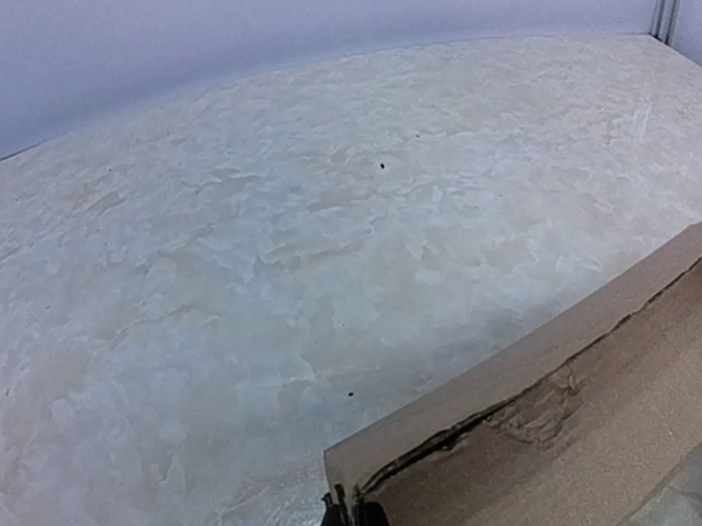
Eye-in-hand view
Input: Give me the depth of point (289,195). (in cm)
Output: 35.8 cm
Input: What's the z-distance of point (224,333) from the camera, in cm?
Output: 27.3 cm
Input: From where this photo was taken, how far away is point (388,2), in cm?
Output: 53.8 cm
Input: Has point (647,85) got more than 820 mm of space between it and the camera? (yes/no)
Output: no
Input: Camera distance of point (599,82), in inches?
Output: 18.4 in
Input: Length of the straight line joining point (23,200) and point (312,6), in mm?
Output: 398 mm
